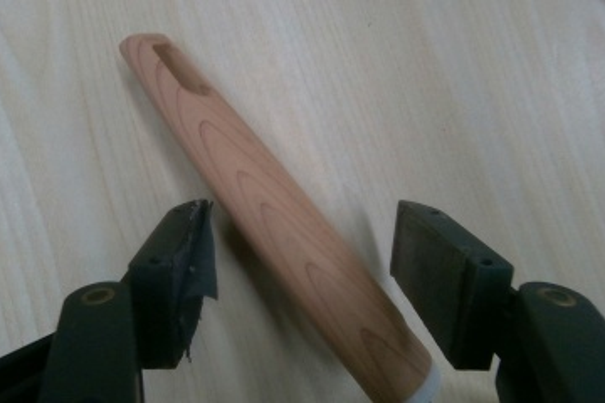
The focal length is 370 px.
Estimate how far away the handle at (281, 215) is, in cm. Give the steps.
Physical size: about 1.9 cm
Endpoints: (249, 241), (306, 196)
Size in pixels = sqrt((306 - 249)^2 + (241 - 196)^2) = 73 px
Distance from the camera = focal length * physical size / size in pixels = 370 * 1.9 / 73 = 9.6 cm
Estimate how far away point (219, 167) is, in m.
0.095
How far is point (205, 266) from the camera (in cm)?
8.8
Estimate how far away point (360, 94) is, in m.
0.126
